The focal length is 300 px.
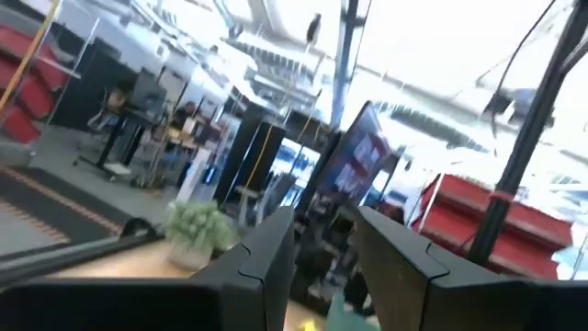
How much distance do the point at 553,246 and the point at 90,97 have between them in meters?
5.510

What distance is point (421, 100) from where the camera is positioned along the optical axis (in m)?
3.960

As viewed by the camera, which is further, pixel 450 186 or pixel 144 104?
pixel 144 104

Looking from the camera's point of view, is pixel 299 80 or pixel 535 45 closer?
pixel 535 45

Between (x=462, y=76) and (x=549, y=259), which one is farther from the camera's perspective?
(x=462, y=76)

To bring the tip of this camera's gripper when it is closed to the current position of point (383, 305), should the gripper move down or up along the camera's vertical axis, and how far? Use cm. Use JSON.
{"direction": "down", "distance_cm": 1.8}

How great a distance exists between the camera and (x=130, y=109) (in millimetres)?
3813

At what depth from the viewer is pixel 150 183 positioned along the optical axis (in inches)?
162.76

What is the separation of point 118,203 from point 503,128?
177.70 inches

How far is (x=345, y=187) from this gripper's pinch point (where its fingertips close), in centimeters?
141.3

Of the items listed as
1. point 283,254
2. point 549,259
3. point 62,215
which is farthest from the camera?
point 549,259

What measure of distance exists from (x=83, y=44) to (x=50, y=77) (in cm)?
63.3

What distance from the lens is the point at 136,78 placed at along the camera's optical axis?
3.913 meters

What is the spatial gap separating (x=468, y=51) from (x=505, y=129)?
1.072 m

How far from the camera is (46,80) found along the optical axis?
2.977 meters

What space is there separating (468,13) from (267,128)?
232.3cm

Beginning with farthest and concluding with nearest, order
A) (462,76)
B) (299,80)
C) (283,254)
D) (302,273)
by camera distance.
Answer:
(299,80)
(462,76)
(302,273)
(283,254)

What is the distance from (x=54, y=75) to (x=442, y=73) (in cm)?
427.0

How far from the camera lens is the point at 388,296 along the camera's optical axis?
77mm

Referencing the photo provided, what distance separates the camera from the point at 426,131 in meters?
4.001

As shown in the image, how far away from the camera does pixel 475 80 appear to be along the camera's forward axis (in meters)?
3.455

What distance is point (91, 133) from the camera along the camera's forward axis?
3769 millimetres

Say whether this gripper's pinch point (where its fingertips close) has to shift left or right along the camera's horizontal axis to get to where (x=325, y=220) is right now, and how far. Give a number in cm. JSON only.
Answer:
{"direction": "right", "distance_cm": 5.8}

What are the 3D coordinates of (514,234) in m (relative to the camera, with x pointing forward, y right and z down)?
(3.197, 2.371, 0.723)

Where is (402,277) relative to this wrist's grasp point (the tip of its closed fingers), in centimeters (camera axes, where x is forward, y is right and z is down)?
(-4.1, 1.5, 0.6)

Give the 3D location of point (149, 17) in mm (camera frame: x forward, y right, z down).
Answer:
(3979, -1987, -2028)

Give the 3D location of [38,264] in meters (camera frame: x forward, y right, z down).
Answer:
(0.419, -0.368, 0.137)
